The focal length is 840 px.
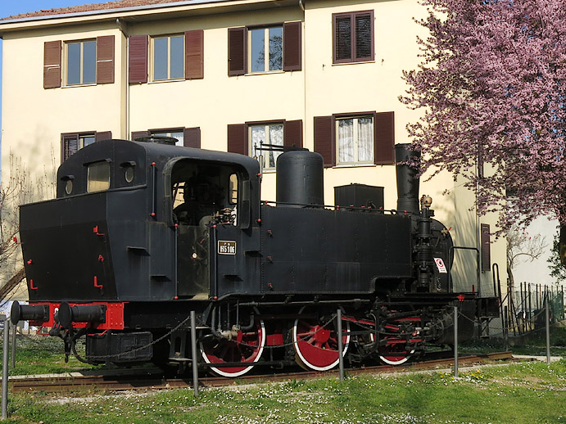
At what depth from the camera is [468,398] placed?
11.9 metres

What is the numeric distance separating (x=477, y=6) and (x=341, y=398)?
7973mm

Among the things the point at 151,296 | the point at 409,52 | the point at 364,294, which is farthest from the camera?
the point at 409,52

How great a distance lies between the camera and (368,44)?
24.5 meters

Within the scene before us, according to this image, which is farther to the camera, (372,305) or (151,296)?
(372,305)

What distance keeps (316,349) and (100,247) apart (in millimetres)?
4654

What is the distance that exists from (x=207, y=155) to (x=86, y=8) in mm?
17227

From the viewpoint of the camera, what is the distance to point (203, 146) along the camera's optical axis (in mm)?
26345

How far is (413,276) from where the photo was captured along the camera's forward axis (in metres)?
16.7

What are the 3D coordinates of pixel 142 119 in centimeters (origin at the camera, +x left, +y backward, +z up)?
(449, -2703, 295)

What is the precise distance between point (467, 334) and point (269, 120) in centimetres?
1081

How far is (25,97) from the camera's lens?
1111 inches

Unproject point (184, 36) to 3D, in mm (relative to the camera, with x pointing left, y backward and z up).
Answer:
(3121, -26807, 5596)

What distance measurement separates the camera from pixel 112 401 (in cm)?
1129

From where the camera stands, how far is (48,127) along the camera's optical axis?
1095 inches

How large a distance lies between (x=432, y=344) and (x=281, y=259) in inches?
184

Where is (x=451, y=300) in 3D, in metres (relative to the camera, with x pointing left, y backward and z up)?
(-3.52, -17.29, -1.86)

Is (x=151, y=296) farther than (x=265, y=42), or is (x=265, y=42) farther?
(x=265, y=42)

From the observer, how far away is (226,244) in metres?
13.3

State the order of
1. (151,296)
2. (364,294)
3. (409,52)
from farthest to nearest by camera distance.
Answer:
(409,52) → (364,294) → (151,296)

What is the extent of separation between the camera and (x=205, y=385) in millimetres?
12871

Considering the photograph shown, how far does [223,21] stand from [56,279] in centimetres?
1485

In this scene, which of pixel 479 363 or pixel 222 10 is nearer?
pixel 479 363
